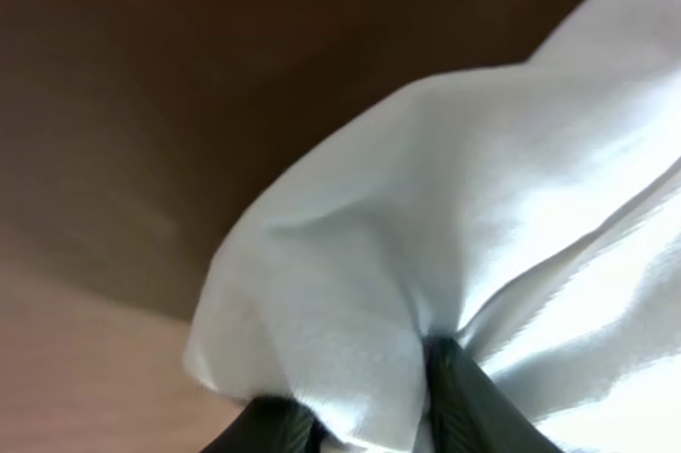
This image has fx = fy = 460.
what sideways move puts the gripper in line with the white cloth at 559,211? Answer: 32 millimetres right.
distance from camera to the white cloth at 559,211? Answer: Roughly 80 millimetres.
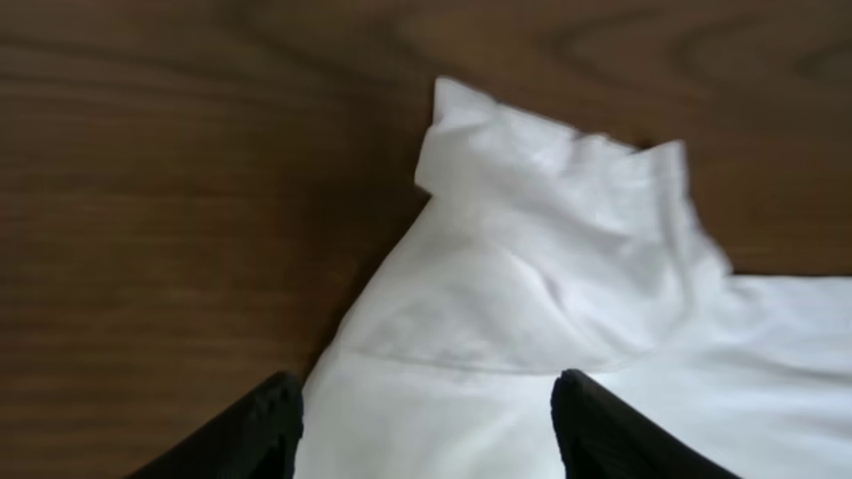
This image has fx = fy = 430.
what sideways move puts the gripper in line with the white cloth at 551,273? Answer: 67 millimetres right.
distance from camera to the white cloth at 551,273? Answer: Roughly 236 millimetres.
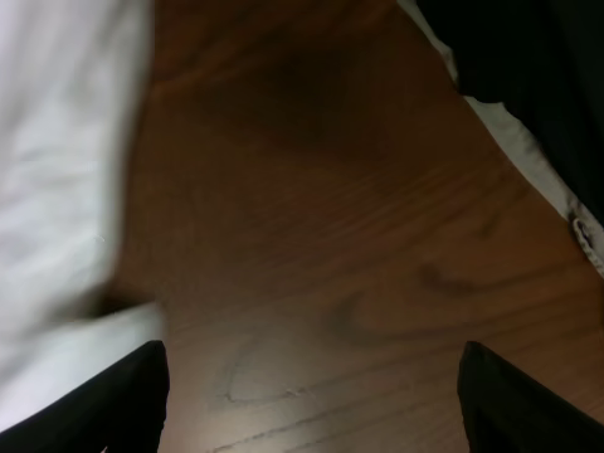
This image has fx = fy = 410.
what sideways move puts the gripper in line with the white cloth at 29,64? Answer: 203 millimetres left.
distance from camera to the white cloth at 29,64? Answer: Roughly 288 millimetres.
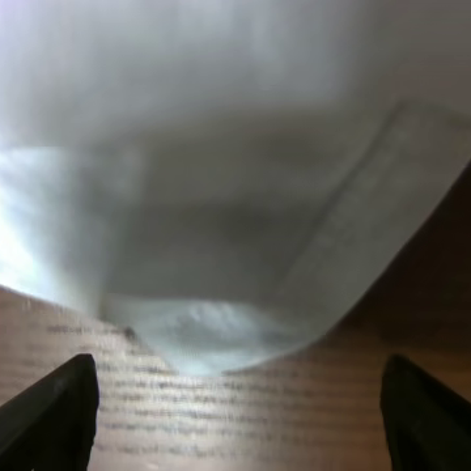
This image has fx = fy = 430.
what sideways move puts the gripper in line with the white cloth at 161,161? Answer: 18 millimetres left.
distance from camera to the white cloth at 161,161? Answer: Roughly 99 millimetres.
